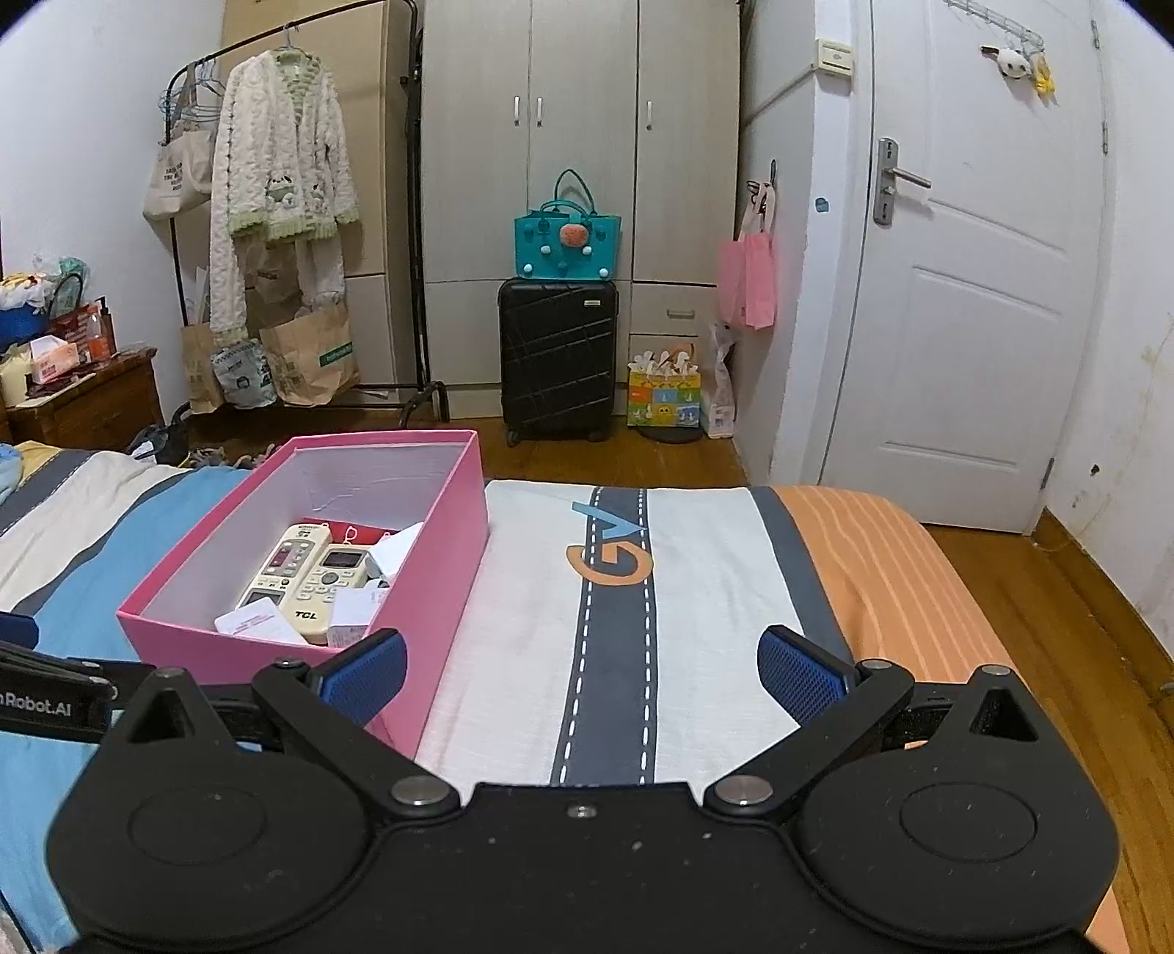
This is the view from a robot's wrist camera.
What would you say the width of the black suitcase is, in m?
0.35 m
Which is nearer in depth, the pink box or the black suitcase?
the pink box
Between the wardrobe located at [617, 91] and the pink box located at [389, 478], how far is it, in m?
1.59 m
